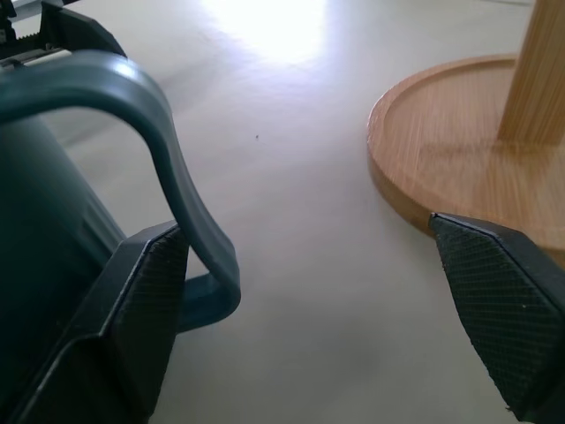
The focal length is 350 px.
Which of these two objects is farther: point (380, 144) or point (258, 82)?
point (258, 82)

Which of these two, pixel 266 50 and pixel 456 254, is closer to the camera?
pixel 456 254

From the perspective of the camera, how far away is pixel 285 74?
0.246 m

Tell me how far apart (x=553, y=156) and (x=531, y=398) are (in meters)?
0.108

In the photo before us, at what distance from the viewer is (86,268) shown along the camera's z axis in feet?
0.246

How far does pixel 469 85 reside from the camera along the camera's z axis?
6.94 inches

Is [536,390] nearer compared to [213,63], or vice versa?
[536,390]

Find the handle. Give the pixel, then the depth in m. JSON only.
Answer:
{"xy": [177, 185], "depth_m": 0.061}

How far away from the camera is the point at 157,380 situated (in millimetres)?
69

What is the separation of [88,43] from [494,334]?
243 millimetres

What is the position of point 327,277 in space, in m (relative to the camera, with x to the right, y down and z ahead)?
(0.018, 0.024, 0.124)

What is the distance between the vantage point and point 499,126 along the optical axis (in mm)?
141

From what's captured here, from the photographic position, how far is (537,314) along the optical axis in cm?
5.9

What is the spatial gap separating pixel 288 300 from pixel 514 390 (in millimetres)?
67

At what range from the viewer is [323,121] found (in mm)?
198

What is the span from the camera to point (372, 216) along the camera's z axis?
0.143 m

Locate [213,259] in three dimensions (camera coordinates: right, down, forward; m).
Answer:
(-0.014, 0.011, 0.078)

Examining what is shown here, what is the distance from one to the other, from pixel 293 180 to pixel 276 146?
1.22 inches
